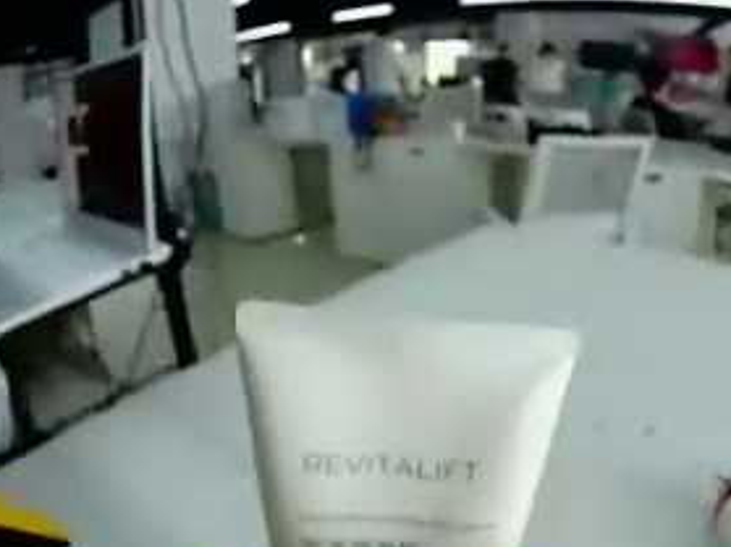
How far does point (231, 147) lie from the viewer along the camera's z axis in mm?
3828

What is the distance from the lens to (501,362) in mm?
95

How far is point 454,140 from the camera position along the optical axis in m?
2.68

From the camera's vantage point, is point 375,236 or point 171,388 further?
point 375,236

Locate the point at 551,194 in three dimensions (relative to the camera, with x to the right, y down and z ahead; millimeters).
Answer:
(599, -261, 1721)

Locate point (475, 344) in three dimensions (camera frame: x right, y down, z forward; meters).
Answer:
(0.019, 0.012, 0.096)

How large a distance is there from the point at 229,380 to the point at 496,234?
67.0cm

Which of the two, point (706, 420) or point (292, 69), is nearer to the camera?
point (706, 420)

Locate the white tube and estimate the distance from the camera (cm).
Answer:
(396,527), 9.5 cm

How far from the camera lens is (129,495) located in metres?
0.42

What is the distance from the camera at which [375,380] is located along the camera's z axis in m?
0.10

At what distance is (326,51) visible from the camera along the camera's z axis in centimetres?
524.6

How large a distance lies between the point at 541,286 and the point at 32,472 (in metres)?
0.71

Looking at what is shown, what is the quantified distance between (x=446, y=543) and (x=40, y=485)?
1.581 feet

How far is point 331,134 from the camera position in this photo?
3.25m

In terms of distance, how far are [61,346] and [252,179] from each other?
213.9 centimetres

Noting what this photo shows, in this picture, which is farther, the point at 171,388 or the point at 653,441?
the point at 171,388

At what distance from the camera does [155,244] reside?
2.036 feet
